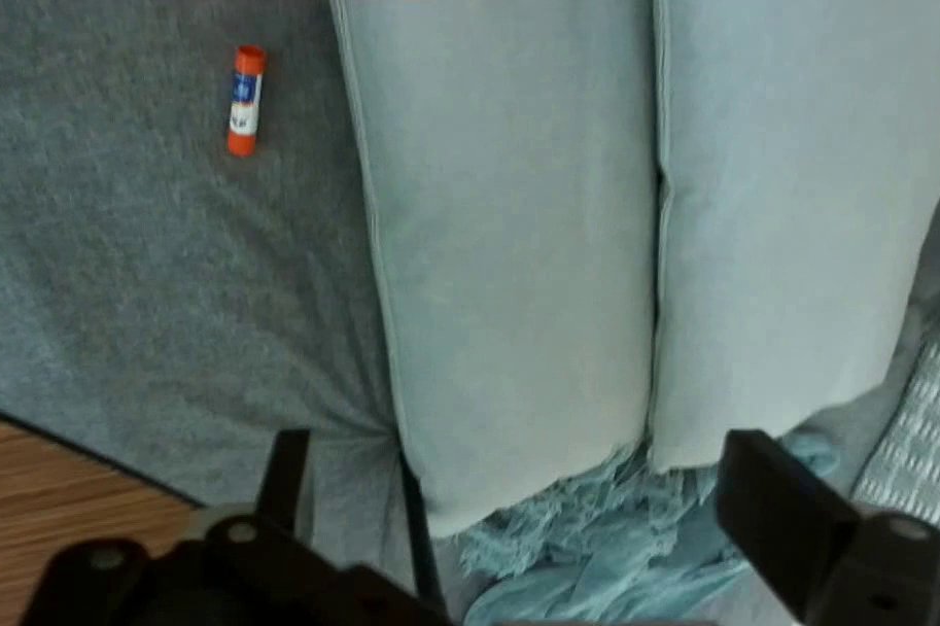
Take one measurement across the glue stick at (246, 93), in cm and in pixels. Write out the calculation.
Actual size ≈ 11.1 cm
Edges: (240, 157), (251, 45)
Size in the image = √((251 − 240)² + (157 − 45)²) = 113 px
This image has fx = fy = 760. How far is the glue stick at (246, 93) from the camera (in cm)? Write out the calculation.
Depth = focal length × actual size / size in the image = 760 × 11.1 / 113 = 74.7 cm
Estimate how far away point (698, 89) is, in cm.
69.0
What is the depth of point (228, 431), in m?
0.953
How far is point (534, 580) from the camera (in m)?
1.173
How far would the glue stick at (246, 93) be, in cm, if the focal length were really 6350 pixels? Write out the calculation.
Depth = focal length × actual size / size in the image = 6350 × 11.1 / 113 = 623.8 cm
